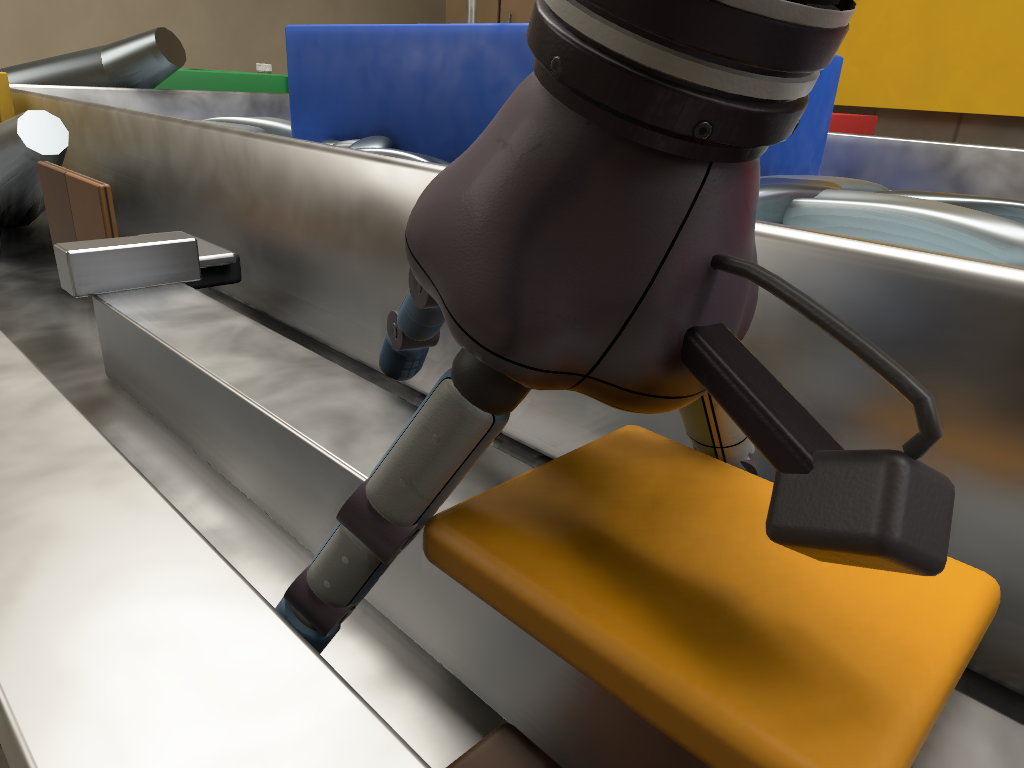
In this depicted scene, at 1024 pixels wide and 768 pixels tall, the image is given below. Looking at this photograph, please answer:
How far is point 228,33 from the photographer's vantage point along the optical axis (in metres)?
4.125

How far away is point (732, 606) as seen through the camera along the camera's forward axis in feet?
0.499

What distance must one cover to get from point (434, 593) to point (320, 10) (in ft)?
16.436

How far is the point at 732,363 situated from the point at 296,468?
0.177 m

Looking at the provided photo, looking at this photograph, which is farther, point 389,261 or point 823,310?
point 389,261

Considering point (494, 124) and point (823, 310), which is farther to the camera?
point (494, 124)

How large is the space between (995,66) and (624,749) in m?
2.959

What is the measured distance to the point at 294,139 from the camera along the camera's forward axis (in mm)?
455

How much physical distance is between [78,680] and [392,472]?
0.084 m

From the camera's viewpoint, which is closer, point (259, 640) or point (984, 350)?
point (259, 640)

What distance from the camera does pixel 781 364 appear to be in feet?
0.834

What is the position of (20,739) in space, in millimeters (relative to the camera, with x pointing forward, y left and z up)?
(149, 102, -74)

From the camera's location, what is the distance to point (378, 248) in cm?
41.0

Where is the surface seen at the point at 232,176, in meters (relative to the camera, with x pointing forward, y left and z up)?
(0.515, 0.201, 0.149)

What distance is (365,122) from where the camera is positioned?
89.0 centimetres

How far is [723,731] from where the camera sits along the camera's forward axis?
0.125m

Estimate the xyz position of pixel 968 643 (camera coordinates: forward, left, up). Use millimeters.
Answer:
(149, -95, -54)

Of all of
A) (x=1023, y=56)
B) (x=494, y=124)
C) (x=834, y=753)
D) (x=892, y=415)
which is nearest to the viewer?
(x=834, y=753)

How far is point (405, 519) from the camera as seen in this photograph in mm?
175

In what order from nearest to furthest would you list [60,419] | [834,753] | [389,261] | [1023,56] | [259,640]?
[834,753], [259,640], [60,419], [389,261], [1023,56]

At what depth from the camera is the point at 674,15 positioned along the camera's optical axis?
119mm

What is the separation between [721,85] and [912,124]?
123.00 inches

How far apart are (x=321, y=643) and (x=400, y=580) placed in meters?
0.037
